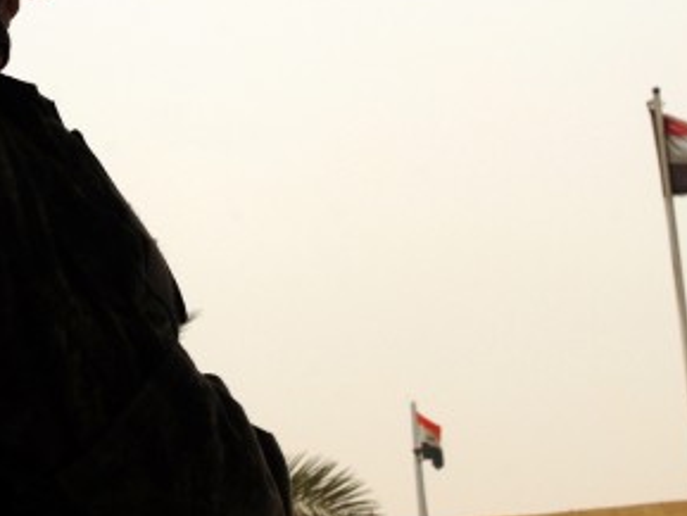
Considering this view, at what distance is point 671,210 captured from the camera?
23913 mm

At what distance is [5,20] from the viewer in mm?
1407

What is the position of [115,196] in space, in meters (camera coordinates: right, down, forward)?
(-0.12, -0.03, 1.26)

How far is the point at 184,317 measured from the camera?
1.30 metres

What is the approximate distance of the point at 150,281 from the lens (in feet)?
4.08

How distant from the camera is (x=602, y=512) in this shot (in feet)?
67.9

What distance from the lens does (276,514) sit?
1227 mm

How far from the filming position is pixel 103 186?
4.11 ft

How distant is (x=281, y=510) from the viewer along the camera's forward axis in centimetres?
123
